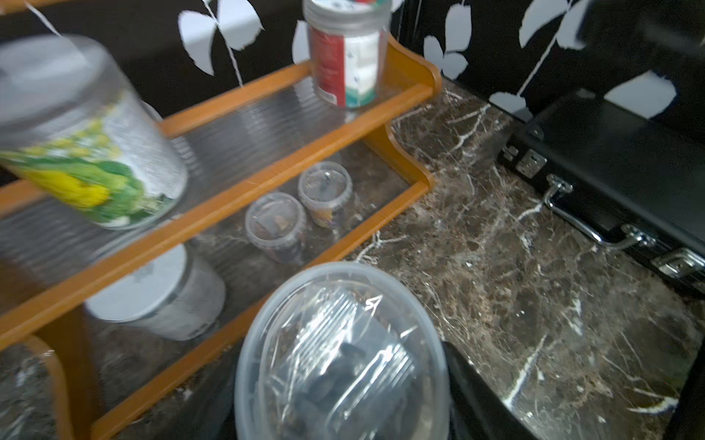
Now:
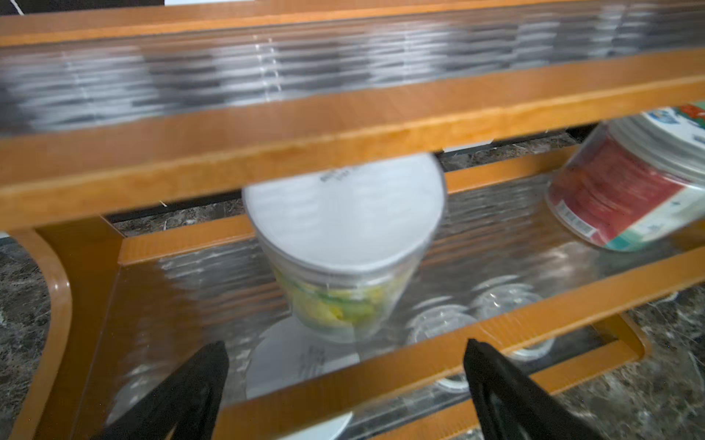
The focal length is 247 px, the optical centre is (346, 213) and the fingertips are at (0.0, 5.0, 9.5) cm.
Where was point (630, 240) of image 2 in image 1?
[354, 95]
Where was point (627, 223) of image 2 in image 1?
[342, 82]
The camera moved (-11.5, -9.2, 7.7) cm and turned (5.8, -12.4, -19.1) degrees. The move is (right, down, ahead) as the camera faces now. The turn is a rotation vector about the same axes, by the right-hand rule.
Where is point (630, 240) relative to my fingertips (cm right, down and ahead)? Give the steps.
In image 1: (354, 95)
Lens distortion: small
Without the rotation = (354, 95) rotated by (-5.8, 12.4, 19.1) degrees = (441, 137)
Shift in x = 441 - 630 = -189 px
Pixels from centre = 441 - 346 = 95 px
Depth = (focal length * move right - pixels from centre * move ahead) / shift = (247 * (-11.5) - 95 * 7.7) / (-189) = (-2840.5 - 731.5) / (-189) = -3572 / (-189) = 18.9 cm
Right of the camera: about 21.8 cm
Down from the camera: about 1.9 cm
From the fingertips = (right, down, depth) - fingertips = (21.8, 1.9, 18.9) - (0.0, 5.0, 9.5) = (21.8, -3.1, 9.4) cm
Between the fingers? no
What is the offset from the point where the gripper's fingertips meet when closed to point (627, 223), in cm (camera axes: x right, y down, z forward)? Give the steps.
In image 1: (342, 82)
Lens distortion: small
Without the rotation = (342, 82) rotated by (-5.8, 12.4, 19.1) degrees = (433, 122)
Shift in x = 433 - 627 = -194 px
Pixels from centre = 433 - 346 = 87 px
Depth = (focal length * move right - pixels from centre * move ahead) / shift = (247 * (-11.5) - 87 * 7.7) / (-194) = (-2840.5 - 669.9) / (-194) = -3510.4 / (-194) = 18.1 cm
Right of the camera = (x - centre x) * depth / focal length = (627 - 346) * 18.1 / 247 = 20.6 cm
Down from the camera = (y - centre y) * depth / focal length = (223 - 213) * 18.1 / 247 = 0.7 cm
From the fingertips = (right, down, depth) - fingertips = (20.6, 0.7, 18.1) - (0.0, 5.0, 9.5) = (20.6, -4.3, 8.6) cm
Between the fingers? no
